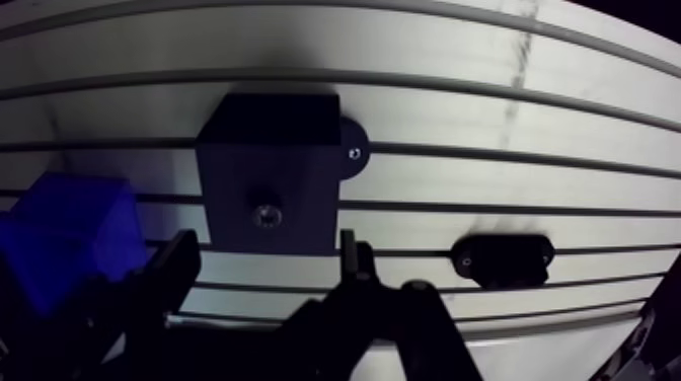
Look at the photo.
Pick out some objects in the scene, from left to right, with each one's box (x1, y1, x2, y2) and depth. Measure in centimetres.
1. blue translucent cube: [0, 173, 148, 315], 21.4 cm
2. black box: [196, 94, 343, 255], 19.3 cm

